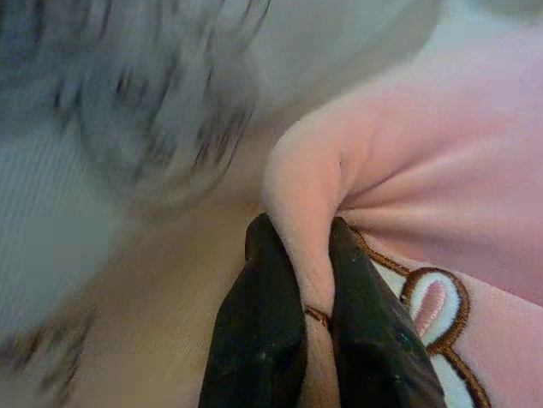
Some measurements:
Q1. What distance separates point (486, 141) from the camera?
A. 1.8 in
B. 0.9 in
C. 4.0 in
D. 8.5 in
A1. C

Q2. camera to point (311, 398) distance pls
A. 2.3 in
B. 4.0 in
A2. A

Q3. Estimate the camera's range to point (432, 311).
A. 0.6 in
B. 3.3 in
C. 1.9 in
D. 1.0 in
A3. B

